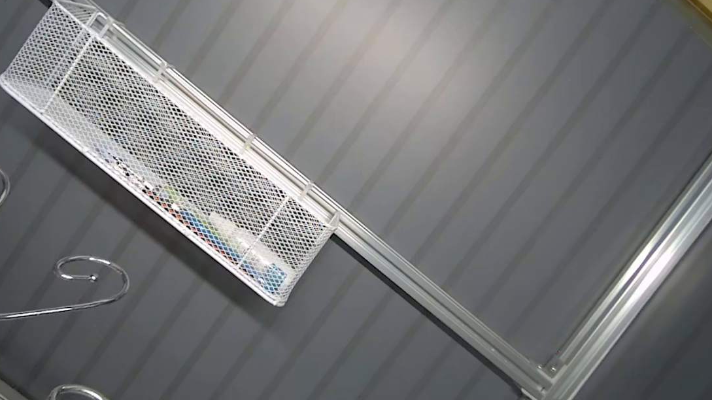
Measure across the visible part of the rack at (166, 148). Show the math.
Physical span ~ 38.2 cm
Edges: (32, 33), (311, 260)
Span in pixels = sqrt((311 - 32)**2 + (260 - 33)**2) = 360 px
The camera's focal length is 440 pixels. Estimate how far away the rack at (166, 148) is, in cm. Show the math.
Depth = focal length * physical span / span in pixels = 440 * 38.2 / 360 = 46.7 cm
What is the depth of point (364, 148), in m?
0.61
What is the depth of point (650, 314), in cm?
57.5
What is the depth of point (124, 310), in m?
0.63
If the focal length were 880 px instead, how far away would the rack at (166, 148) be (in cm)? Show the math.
Depth = focal length * physical span / span in pixels = 880 * 38.2 / 360 = 93.4 cm
